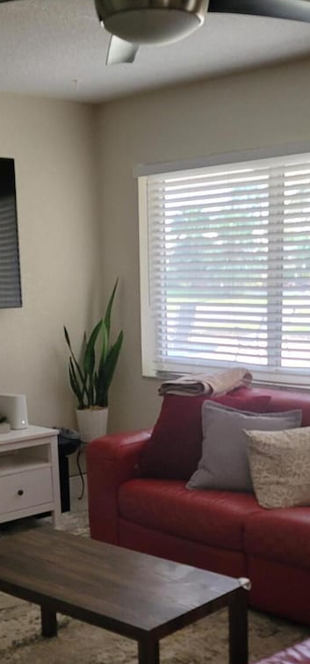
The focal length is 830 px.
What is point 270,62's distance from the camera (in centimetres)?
426

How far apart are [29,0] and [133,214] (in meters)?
2.12

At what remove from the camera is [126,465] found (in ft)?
12.6

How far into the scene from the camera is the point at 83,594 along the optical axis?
2.41m

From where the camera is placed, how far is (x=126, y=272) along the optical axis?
5287mm

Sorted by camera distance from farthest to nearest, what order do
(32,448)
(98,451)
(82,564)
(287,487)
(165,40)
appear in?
(32,448) → (98,451) → (287,487) → (82,564) → (165,40)

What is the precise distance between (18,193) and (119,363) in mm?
1205

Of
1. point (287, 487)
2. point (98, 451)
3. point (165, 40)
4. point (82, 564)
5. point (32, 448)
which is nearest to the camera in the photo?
point (165, 40)

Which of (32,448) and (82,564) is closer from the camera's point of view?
(82,564)

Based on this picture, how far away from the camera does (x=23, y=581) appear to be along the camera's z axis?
8.30ft

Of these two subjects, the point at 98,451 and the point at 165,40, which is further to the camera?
the point at 98,451

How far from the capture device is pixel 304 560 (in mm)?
2976

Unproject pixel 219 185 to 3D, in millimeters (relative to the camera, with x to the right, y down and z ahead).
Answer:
(358, -794, 4736)

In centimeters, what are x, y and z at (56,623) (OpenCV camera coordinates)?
(-38, 112, 310)

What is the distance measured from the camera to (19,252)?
16.3ft

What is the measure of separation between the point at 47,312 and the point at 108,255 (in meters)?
0.58

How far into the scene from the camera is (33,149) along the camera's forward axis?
16.5 feet

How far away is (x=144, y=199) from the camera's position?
516 cm

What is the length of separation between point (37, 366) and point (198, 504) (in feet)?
6.50

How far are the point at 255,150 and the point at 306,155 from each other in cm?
30

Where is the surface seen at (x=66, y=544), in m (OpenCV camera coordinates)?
(-0.32, 0.76, 2.90)

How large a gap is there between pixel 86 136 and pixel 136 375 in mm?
1495

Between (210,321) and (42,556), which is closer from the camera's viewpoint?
(42,556)
